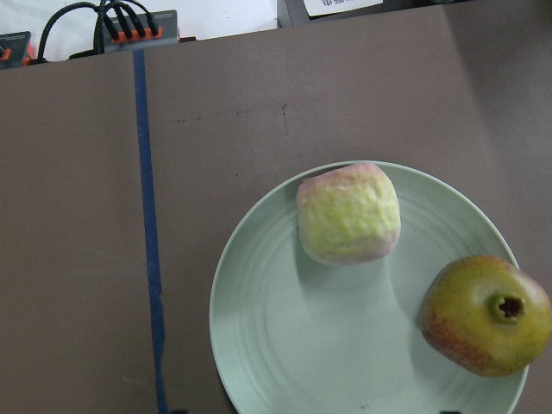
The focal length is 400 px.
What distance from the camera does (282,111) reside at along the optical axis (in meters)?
0.351

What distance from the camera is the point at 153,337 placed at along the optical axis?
0.310 metres

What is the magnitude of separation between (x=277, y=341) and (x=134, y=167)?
0.612 ft

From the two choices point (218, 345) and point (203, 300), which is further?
point (203, 300)

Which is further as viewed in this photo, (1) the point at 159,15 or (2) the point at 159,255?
(1) the point at 159,15

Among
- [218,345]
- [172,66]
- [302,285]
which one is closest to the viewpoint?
[218,345]

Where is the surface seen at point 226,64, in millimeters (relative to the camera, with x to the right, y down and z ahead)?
(-46, -129, 363)

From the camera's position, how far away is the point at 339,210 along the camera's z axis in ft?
0.806

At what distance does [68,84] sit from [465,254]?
36.9 cm

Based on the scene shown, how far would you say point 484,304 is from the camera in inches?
9.18

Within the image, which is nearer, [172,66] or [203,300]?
[203,300]

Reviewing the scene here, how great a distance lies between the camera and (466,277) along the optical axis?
0.247 metres

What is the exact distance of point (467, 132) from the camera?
343mm

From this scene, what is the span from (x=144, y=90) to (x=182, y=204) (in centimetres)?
11.3

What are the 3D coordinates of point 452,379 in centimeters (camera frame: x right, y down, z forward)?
(13.0, 12.9, 29.5)

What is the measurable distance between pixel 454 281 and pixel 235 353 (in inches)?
6.24

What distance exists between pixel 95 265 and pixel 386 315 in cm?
23.5

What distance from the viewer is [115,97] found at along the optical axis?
35.8 cm

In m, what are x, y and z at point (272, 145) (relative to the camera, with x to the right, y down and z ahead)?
(-0.004, -0.052, 0.344)

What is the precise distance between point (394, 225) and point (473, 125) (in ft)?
0.512

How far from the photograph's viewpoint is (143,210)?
33.4cm

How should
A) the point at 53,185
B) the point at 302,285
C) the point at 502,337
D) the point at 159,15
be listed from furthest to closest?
the point at 159,15, the point at 53,185, the point at 302,285, the point at 502,337

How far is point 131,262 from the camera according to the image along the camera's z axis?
32.4 cm
